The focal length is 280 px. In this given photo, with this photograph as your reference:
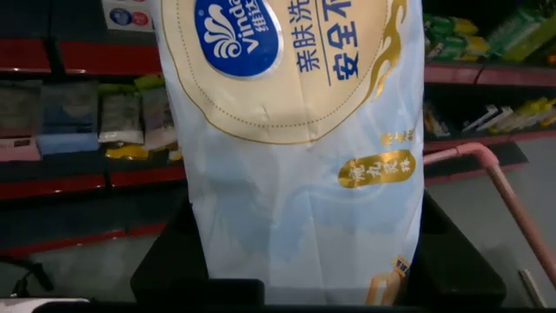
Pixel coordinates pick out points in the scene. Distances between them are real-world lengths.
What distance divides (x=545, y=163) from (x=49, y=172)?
297.5cm

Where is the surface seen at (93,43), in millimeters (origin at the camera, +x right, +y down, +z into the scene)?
(-233, -147, 364)

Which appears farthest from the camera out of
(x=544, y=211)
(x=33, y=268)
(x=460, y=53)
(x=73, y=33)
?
(x=544, y=211)

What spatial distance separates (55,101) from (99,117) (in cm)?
10.2

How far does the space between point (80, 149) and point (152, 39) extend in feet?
1.480

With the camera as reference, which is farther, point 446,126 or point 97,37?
point 446,126

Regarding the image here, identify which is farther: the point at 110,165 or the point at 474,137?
the point at 474,137

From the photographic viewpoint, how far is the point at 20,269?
0.928m

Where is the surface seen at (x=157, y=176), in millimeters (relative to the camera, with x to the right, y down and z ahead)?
(-309, 50, 751)

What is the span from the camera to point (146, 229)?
1.050m

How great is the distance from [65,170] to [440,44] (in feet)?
2.944

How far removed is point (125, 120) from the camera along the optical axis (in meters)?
0.737

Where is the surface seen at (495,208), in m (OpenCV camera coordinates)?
(1.388, 0.315, 1.775)

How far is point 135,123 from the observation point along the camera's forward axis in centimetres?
74.3

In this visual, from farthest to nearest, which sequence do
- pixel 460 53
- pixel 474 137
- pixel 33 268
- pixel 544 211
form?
1. pixel 544 211
2. pixel 474 137
3. pixel 33 268
4. pixel 460 53

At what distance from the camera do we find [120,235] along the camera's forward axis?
1018 millimetres

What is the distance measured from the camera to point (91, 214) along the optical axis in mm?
1000

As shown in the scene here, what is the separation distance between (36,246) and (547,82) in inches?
67.19

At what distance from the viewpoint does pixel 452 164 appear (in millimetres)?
1496

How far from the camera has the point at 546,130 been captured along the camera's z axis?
1326 millimetres

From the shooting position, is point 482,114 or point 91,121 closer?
point 91,121

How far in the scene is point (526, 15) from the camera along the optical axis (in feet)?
2.122

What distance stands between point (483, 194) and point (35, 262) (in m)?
2.286
